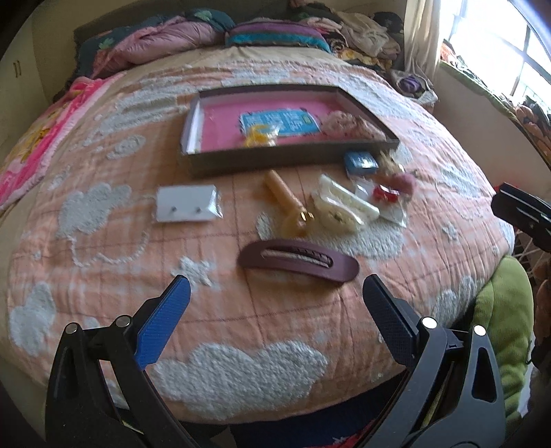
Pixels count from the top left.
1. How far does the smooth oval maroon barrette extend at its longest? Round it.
11 cm
